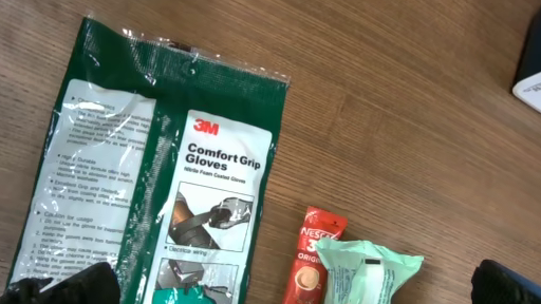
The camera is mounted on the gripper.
sideways move needed to align with the red coffee stick seen at <323, 224> in centimeters?
1.9 centimetres to the right.
To get my fingers lined up with the green packet seen at <162, 139>, which way and how far do I move sideways in centimeters?
8.4 centimetres to the left.
Find the depth of the green packet seen at <162, 139>. In centimeters, please.
Around 21.2 centimetres.
